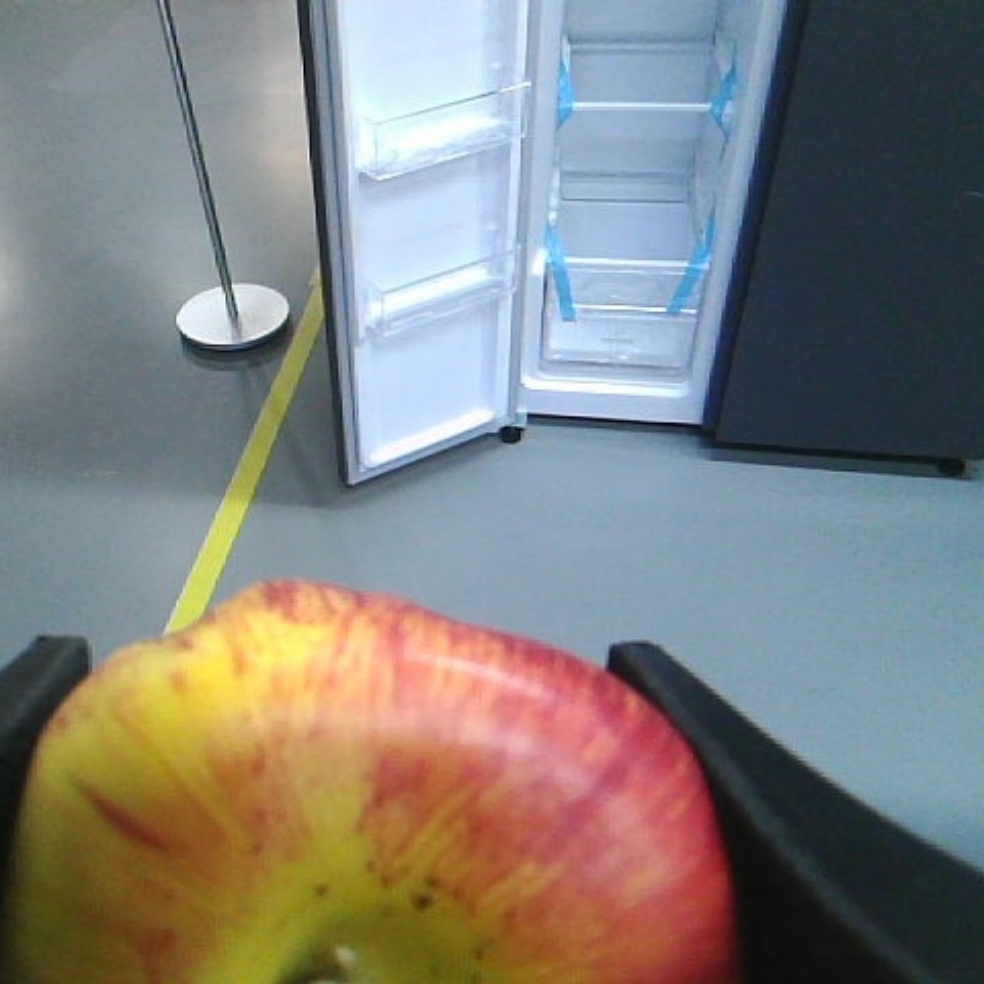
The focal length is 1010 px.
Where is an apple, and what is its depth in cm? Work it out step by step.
Pixel: (324, 784)
Edges: (27, 783), (704, 783)
Size in the image = 704 - 27 = 677 px
Physical size: about 5.9 cm
Distance = focal length * physical size / size in the image = 1010 * 5.9 / 677 = 8.8 cm
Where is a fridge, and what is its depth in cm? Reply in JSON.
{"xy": [544, 173], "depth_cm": 169.9}
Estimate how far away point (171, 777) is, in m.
0.08
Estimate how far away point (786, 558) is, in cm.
173.0
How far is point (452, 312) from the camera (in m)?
1.70
